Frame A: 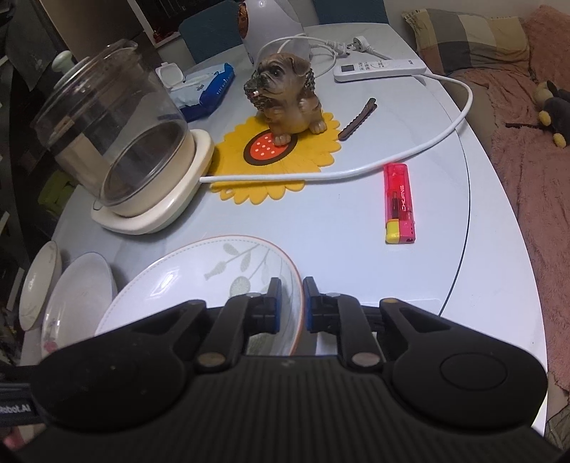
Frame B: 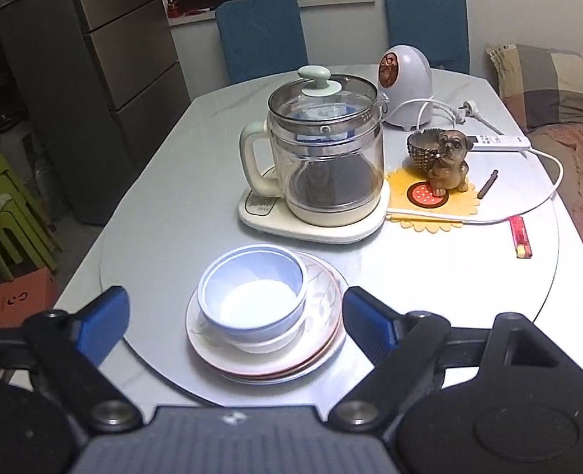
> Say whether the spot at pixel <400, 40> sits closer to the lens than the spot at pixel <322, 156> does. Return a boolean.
false
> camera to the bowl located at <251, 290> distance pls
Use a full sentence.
The distance between the lens and the bowl located at <251, 290> is 19.9 inches.
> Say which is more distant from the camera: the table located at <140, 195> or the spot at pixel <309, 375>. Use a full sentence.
From the camera's viewpoint, the farther of the table located at <140, 195> and the spot at pixel <309, 375> is the table located at <140, 195>.
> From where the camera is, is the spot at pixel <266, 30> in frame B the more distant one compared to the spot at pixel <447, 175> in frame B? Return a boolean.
true
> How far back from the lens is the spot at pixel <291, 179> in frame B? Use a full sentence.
The estimated depth of the spot at pixel <291, 179> in frame B from the camera is 22.6 inches.
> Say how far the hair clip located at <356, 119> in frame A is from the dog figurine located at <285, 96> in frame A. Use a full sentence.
Measured in 3D, the distance from the hair clip located at <356, 119> in frame A to the dog figurine located at <285, 96> in frame A is 3.8 inches.
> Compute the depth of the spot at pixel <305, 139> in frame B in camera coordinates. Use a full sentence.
Seen from the camera, the spot at pixel <305, 139> in frame B lies at a depth of 20.2 inches.
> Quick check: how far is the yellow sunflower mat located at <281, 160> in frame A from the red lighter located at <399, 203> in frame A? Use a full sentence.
The straight-line distance between the yellow sunflower mat located at <281, 160> in frame A and the red lighter located at <399, 203> in frame A is 5.7 inches.
